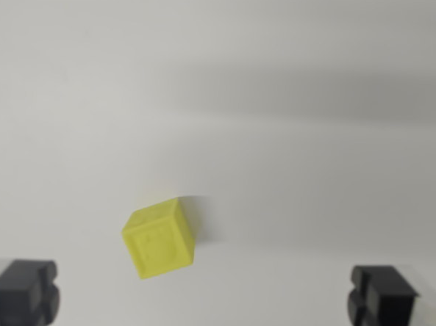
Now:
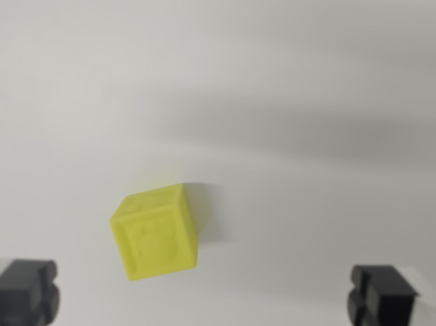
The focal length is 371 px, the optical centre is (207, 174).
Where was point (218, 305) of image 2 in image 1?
[217, 295]
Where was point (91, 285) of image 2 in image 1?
[111, 287]
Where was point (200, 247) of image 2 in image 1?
[196, 247]
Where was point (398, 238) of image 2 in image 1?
[360, 227]
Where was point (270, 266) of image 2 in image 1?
[257, 258]
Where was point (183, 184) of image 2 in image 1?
[178, 198]
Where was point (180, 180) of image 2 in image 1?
[176, 195]
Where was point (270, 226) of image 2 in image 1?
[253, 226]
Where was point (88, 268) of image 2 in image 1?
[108, 273]
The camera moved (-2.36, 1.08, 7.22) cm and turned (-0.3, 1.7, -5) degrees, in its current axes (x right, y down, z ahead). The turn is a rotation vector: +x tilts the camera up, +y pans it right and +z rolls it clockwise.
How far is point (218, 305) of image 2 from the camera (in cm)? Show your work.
Same point in image 1: (217, 295)
Lens distortion: small
With the camera's turn undone = (217, 295) rotated by (0.3, -1.7, 5) degrees = (196, 293)
Parallax in x = 196 - 218 = -22 px
Pixels from centre = 196 - 207 = -11 px
Depth = (focal length * move right - pixels from centre * move ahead) / parallax = (371 * (-2.36) - (-11) * 7.22) / (-22) = (-875.56 - (-79.42)) / (-22) = -796.14 / (-22) = 36.2 cm
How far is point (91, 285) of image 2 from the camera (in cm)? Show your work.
Same point in image 1: (111, 287)
Lens distortion: small
With the camera's turn undone = (111, 287) rotated by (0.3, -1.7, 5) degrees = (90, 277)
Parallax in y = 277 - 285 = -8 px, too small to triangulate
Depth by eye: about 35.5 cm
